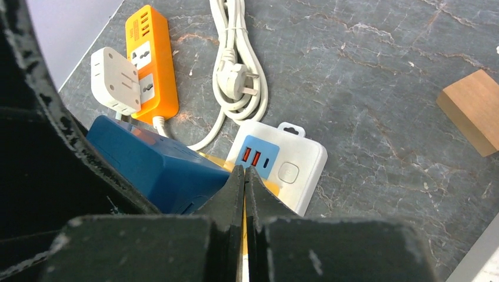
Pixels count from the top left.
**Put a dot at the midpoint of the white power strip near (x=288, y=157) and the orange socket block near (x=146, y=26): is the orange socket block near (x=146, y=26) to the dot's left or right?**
left

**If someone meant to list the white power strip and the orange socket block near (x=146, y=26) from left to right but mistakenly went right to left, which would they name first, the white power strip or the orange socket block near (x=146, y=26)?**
the white power strip

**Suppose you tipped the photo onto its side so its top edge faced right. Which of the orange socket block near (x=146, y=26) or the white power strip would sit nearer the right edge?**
the orange socket block

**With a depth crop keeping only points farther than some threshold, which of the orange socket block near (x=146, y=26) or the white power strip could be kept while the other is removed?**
the orange socket block

